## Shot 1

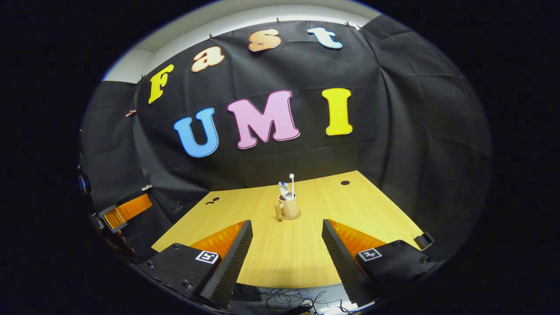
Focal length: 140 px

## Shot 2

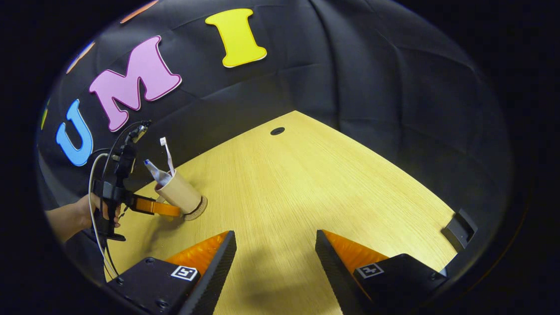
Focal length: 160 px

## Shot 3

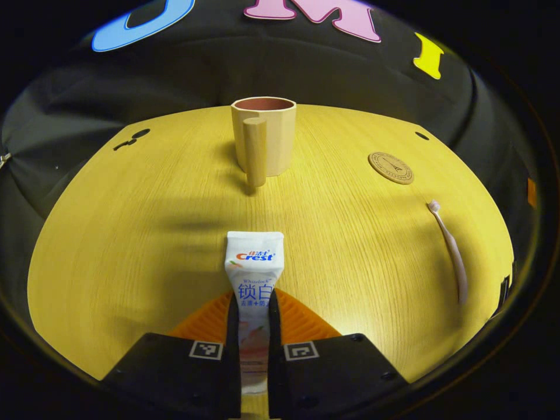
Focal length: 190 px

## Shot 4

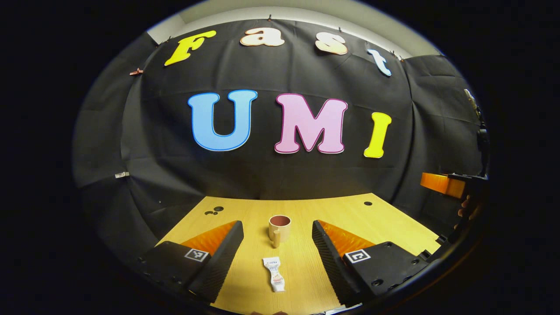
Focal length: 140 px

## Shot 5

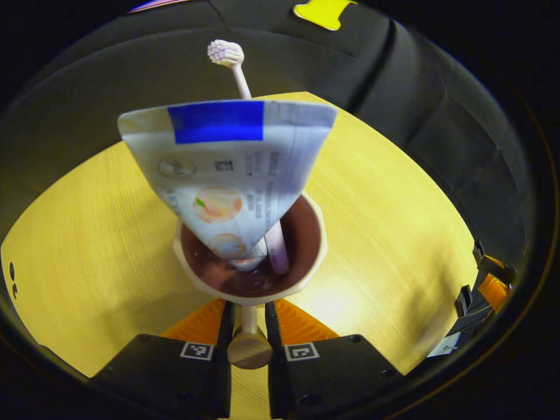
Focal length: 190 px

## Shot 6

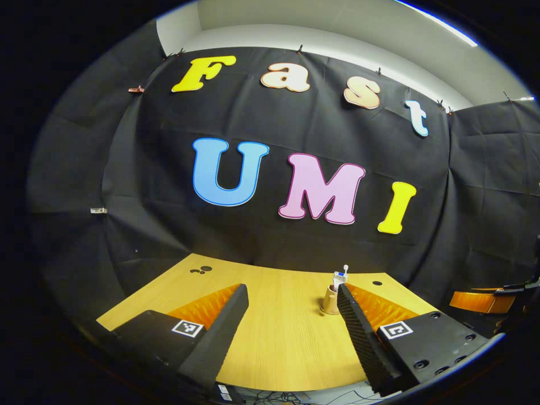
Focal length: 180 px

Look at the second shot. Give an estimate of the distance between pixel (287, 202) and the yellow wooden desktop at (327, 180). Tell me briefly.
About 9.0 centimeters, straight-line.
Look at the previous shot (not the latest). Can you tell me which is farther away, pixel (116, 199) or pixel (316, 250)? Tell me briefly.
Pixel (116, 199) is more distant.
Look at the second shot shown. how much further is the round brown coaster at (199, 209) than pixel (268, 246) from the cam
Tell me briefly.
Roughly 11.0 centimeters.
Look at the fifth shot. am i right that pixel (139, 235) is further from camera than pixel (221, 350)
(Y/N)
Y
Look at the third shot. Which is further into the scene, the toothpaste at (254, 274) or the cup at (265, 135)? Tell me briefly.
The cup lies farther out.
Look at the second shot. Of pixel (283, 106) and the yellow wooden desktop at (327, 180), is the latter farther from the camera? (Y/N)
N
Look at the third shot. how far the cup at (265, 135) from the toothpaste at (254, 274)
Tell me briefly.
13.6 centimeters
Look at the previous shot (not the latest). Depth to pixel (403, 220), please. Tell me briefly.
Pixel (403, 220) sits about 26.3 centimeters away.
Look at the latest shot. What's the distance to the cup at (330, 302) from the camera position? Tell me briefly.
Estimated at 49.8 centimeters.
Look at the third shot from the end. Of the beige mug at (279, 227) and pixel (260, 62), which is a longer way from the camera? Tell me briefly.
Pixel (260, 62), I'd say.
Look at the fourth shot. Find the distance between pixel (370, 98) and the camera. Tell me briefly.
It's roughly 57.2 centimeters from the lens.
